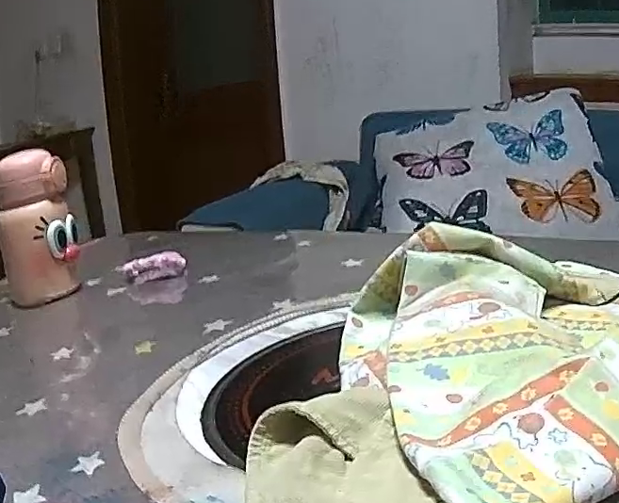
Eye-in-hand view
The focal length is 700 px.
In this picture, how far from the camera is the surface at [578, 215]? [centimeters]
166.2cm.
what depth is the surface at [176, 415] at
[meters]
0.416m.
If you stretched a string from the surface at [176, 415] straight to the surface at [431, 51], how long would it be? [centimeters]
195.8cm.
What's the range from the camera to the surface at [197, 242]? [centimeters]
85.6cm.
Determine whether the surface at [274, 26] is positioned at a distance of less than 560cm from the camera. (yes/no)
Yes.
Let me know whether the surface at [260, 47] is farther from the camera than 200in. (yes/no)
No.
